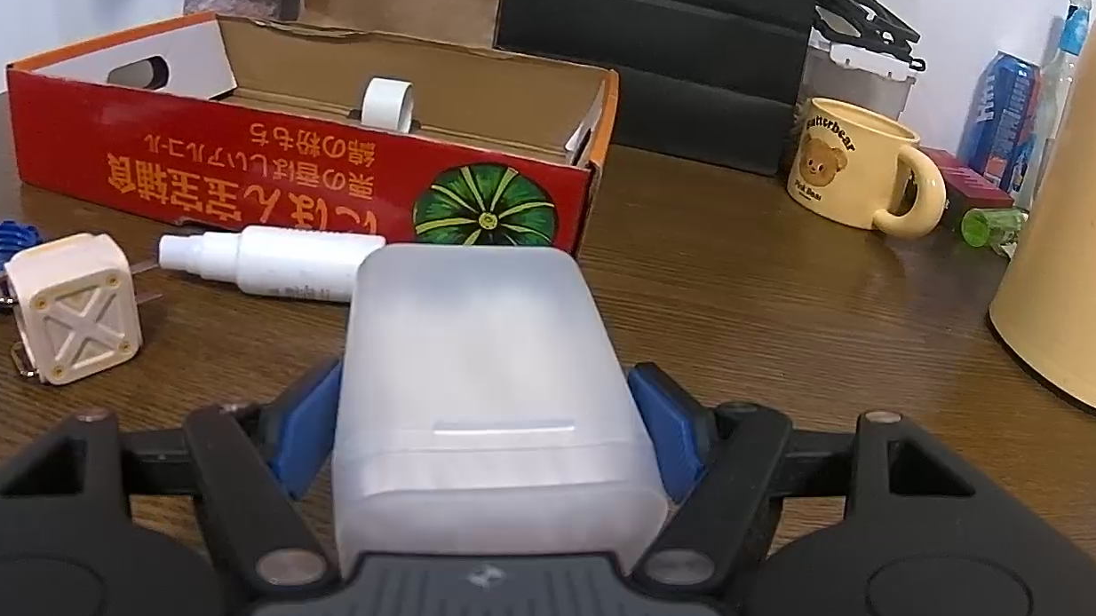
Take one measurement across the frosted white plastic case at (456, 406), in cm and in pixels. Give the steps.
True span ≈ 5.0 cm
Edge pixels: (339, 408), (634, 405)
Span in the image = √((634 - 339)² + (408 - 405)²) = 295 px
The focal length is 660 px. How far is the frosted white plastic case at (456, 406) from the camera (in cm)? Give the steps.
Depth = focal length · true span / span in the image = 660 · 5.0 / 295 = 11.2 cm
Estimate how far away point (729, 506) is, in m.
0.067
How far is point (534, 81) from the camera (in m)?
0.469
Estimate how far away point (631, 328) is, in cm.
28.8
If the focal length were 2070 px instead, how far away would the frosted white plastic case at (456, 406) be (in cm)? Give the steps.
Depth = focal length · true span / span in the image = 2070 · 5.0 / 295 = 35.1 cm
